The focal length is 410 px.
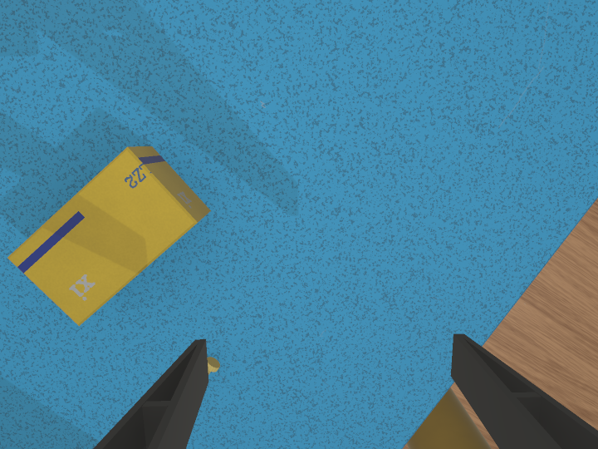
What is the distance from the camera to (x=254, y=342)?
19.1 cm

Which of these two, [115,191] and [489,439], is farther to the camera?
[489,439]

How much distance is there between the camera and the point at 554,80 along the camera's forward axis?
172 millimetres

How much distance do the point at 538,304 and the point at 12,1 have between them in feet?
3.165

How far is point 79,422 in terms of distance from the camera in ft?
0.646

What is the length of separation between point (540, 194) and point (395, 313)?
0.083 meters

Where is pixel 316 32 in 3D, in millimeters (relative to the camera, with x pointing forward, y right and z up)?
(166, 7, 78)

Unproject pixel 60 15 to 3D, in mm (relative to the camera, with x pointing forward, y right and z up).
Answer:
(162, -94, 82)

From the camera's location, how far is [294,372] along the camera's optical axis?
0.639 feet

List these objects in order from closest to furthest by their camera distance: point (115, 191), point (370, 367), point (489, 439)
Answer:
point (115, 191) < point (370, 367) < point (489, 439)

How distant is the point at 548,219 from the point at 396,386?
0.341ft

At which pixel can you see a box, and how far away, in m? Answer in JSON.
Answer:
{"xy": [109, 232], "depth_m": 0.150}

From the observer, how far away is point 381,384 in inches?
7.77

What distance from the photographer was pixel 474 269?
18.7 cm

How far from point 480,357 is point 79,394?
0.180 metres

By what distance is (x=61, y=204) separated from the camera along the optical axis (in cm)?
17.6

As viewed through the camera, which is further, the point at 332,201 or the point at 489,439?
the point at 489,439

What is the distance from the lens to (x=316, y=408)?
7.83 inches
